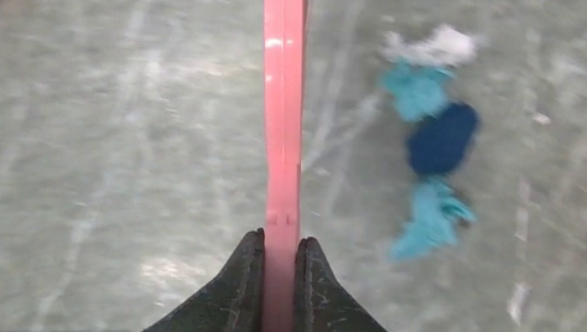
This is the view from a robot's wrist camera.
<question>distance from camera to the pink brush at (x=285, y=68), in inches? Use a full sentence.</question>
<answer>Measured from the camera, the pink brush at (x=285, y=68) is 5.3 in away.</answer>
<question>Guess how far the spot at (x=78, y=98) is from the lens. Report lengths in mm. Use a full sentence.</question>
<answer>Seen from the camera, the spot at (x=78, y=98) lies at a depth of 378 mm.</answer>
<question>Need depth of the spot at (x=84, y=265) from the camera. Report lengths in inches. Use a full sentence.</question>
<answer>The spot at (x=84, y=265) is at a depth of 15.4 in.</answer>
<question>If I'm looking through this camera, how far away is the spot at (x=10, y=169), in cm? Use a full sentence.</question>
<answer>Relative to the camera, the spot at (x=10, y=169) sits at a depth of 38.5 cm.</answer>
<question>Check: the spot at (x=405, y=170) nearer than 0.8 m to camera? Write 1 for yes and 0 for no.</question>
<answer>1</answer>
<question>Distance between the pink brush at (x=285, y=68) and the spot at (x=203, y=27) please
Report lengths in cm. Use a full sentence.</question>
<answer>A string stretched from the pink brush at (x=285, y=68) to the spot at (x=203, y=27) would measure 25.1 cm.</answer>
